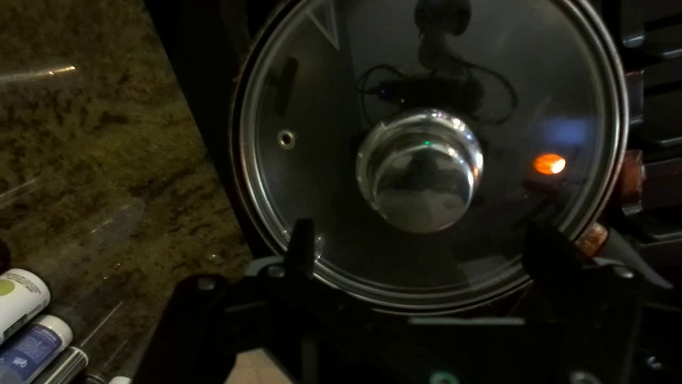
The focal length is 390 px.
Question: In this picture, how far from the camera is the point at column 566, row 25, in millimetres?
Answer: It's about 177 mm away.

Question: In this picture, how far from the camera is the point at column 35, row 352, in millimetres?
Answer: It's about 392 mm away.

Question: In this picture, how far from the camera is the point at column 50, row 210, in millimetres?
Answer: It's about 370 mm away.

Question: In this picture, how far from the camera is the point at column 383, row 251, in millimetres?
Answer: It's about 250 mm away.

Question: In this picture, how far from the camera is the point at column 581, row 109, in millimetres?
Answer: It's about 194 mm away.

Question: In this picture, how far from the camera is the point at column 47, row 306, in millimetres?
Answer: It's about 423 mm away.

